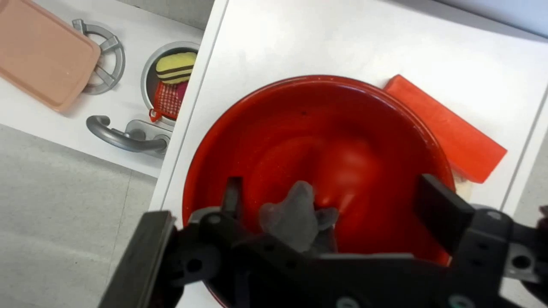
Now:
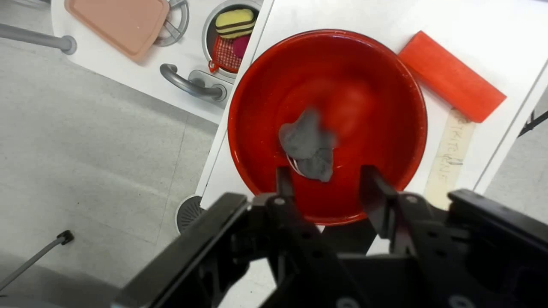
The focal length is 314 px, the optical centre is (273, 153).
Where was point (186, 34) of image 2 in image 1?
[122, 80]
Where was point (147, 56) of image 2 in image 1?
[75, 106]
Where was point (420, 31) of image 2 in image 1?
[398, 75]
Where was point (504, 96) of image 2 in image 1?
[504, 151]
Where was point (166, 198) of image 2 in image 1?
[108, 264]
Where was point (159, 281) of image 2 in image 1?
on the gripper
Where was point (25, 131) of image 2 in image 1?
out of view
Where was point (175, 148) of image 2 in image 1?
[118, 204]
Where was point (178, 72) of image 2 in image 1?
[110, 125]
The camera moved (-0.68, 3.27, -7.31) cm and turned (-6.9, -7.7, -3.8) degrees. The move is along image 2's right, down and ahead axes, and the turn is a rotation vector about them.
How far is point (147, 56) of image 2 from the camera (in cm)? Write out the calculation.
Match in image 1: (75, 106)
Lens distortion: small
Without the rotation = (75, 106) rotated by (6.9, 7.7, 3.8) degrees = (130, 60)
Parallax in x = 130 − 147 = -17 px
Pixels from centre = 130 − 273 = -143 px
Depth = (focal length × move right − pixels from centre × move ahead) / parallax = (314 × (-0.68) − (-143) × (-7.31)) / (-17) = (-213.52 − 1045.33) / (-17) = -1258.85 / (-17) = 74.0 cm
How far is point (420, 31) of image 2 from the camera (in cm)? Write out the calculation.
Match in image 1: (398, 75)
Lens distortion: small
Without the rotation = (398, 75) rotated by (6.9, 7.7, 3.8) degrees = (463, 37)
Parallax in x = 463 − 420 = 43 px
Pixels from centre = 463 − 273 = 190 px
Depth = (focal length × move right − pixels from centre × move ahead) / parallax = (314 × (-0.68) − 190 × (-7.31)) / 43 = (-213.52 − (-1388.9)) / 43 = 1175.38 / 43 = 27.3 cm
